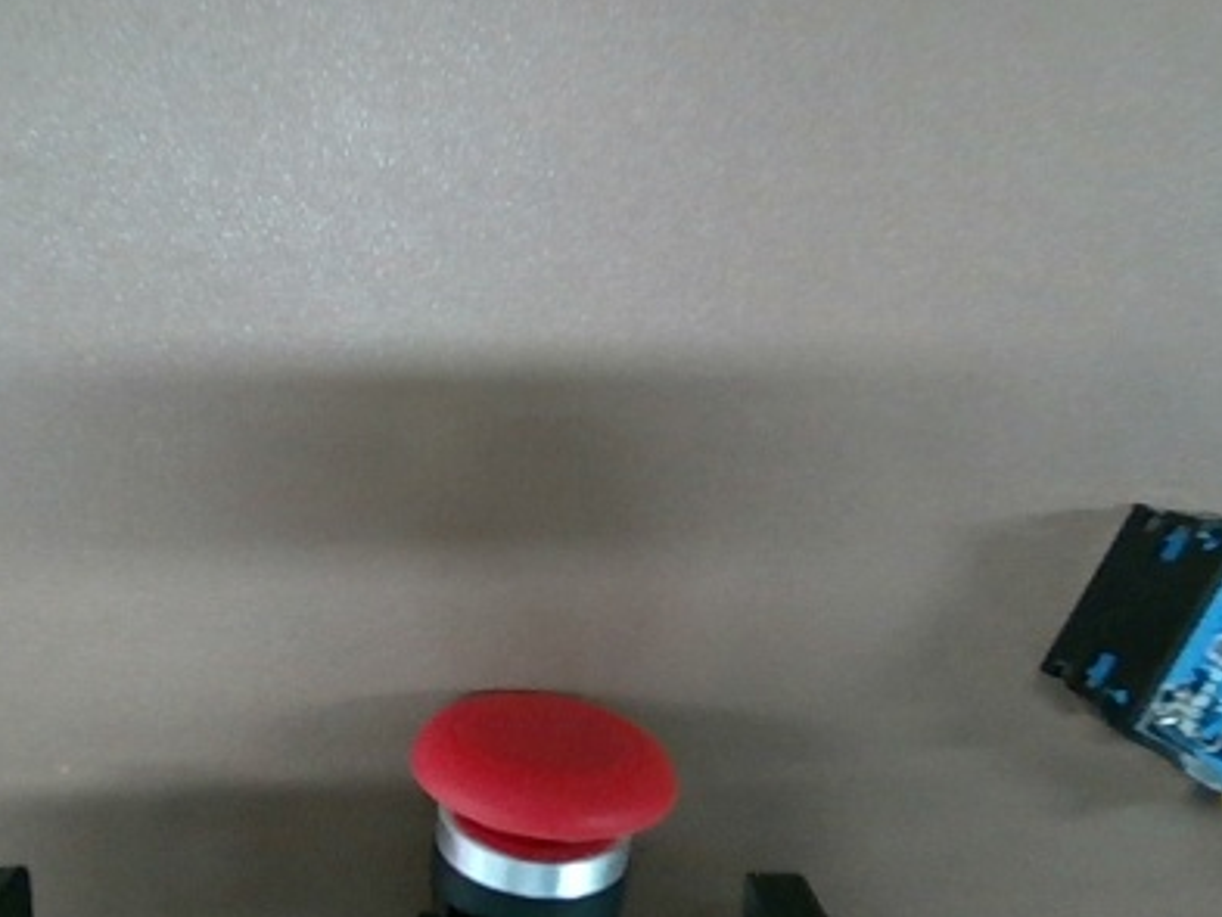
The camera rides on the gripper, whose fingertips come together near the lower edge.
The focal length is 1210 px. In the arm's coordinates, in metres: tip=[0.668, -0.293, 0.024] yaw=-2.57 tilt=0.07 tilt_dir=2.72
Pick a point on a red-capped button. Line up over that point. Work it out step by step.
Red-capped button: pixel (536, 853)
Spot straight below the gripper: (396, 790)
Error right in the image ≈ 0.020 m
Error up in the image ≈ 0.002 m
Image right, in the arm's axes = (cos(yaw), sin(yaw)) = (cos(-2.57), sin(-2.57)) = (-0.841, -0.541)
Image up, in the arm's axes = (-sin(yaw), cos(yaw)) = (0.541, -0.841)
Move = error right × image right + error up × image up = 0.020 × (-0.841, -0.541) + 0.002 × (0.541, -0.841) = (-0.016, -0.013) m
New position = tip + move = (0.668, -0.293) + (-0.016, -0.013) = (0.652, -0.306) m
Length of the move = √((-0.016)² + (-0.013)²) = 0.021 m
Already lined up (within 0.02 m)? 0.021 ≥ 0.02, so no
